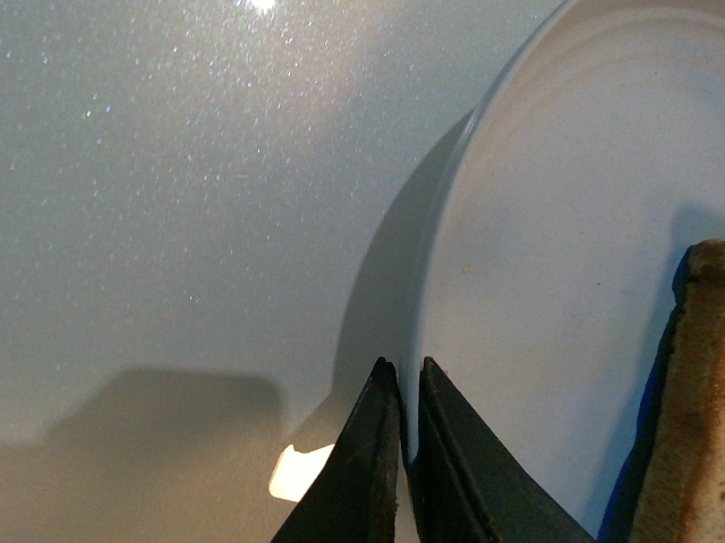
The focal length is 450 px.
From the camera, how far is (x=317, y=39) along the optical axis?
10.4 centimetres

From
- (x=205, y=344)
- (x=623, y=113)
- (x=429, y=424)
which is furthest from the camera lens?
(x=623, y=113)

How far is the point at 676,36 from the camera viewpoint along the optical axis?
124 mm

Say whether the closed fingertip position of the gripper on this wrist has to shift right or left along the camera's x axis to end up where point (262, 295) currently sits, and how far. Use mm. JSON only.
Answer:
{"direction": "left", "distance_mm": 32}

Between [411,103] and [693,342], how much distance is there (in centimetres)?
10.1

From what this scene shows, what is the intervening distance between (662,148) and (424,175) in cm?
7.6

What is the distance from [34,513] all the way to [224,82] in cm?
10.0

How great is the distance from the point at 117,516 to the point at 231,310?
0.051 m

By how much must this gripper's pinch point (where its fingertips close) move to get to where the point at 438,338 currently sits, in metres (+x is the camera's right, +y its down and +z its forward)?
(0.009, -0.007, 0.004)

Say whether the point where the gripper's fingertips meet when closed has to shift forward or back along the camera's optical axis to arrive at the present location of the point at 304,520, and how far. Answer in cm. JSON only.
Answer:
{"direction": "back", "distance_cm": 4.2}

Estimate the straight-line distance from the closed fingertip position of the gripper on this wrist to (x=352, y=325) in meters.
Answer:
0.017

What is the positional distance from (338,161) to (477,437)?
0.068 meters

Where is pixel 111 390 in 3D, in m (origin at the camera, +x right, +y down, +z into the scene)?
(-0.054, 0.024, 0.096)

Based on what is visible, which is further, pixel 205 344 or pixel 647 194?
pixel 647 194

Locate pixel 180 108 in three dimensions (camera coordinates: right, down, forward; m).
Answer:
(-0.039, -0.036, 0.096)

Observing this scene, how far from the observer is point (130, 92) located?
9.3 centimetres

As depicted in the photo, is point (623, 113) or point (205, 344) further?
point (623, 113)

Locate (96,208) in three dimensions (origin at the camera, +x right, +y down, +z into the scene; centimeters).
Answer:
(-5.5, -1.4, 9.2)

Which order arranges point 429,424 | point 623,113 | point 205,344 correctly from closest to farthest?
point 429,424 → point 205,344 → point 623,113

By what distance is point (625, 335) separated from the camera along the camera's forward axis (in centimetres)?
12.7

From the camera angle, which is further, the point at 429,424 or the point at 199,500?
the point at 199,500

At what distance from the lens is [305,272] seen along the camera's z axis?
0.348ft

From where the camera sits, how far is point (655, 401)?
130 mm

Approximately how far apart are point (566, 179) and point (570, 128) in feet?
0.043

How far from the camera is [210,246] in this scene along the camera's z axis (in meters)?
0.100

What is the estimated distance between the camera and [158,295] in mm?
97

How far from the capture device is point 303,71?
0.104 m
